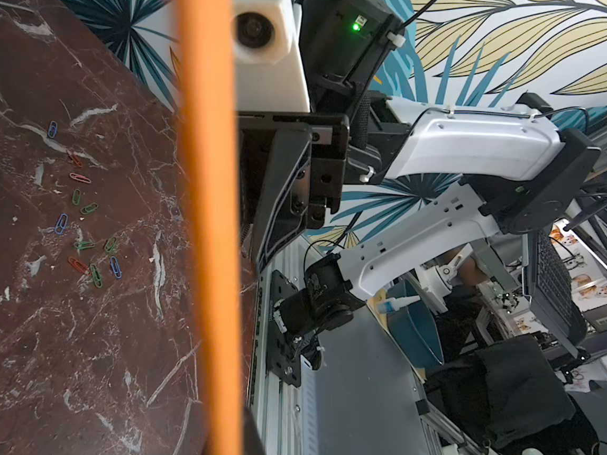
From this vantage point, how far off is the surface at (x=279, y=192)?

Roughly 0.185 m from the viewpoint.

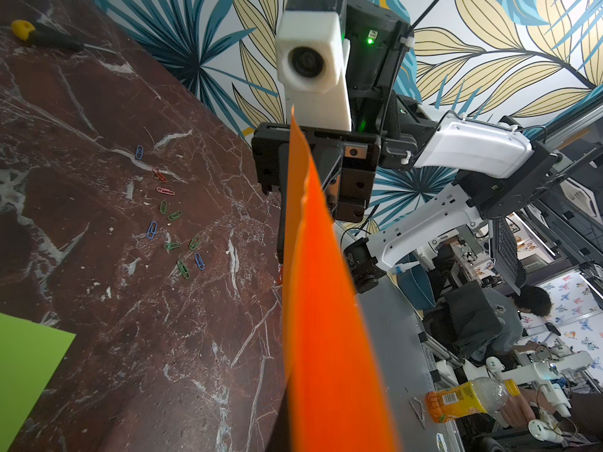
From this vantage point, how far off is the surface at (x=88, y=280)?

Roughly 0.276 m from the viewpoint.

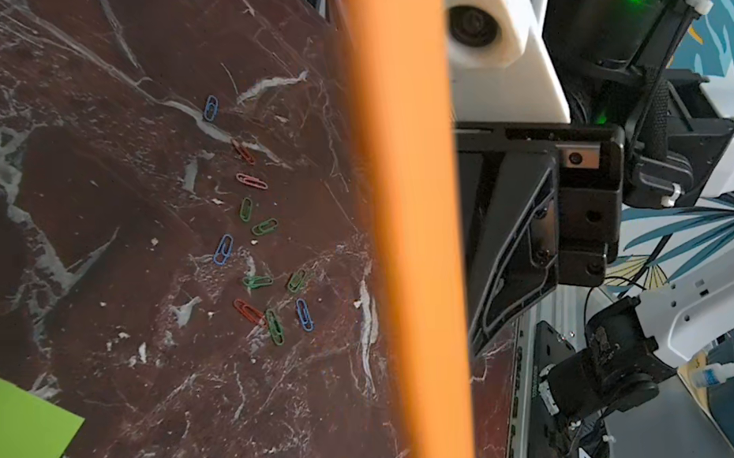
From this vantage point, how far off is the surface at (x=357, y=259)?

Roughly 0.517 m from the viewpoint.

